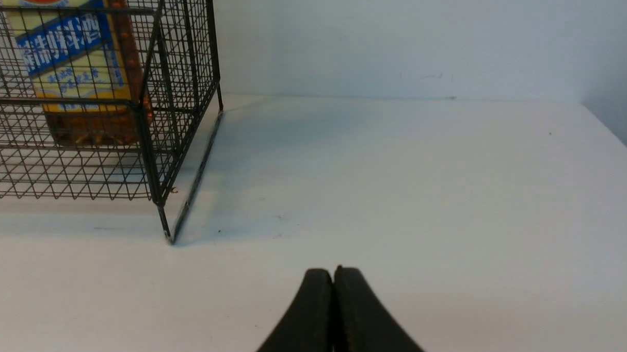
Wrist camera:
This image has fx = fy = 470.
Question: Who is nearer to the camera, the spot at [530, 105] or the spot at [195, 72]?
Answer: the spot at [195, 72]

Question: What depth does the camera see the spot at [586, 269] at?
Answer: approximately 14.1 inches

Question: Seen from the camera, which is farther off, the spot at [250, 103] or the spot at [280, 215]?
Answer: the spot at [250, 103]

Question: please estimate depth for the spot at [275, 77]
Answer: approximately 23.3 inches

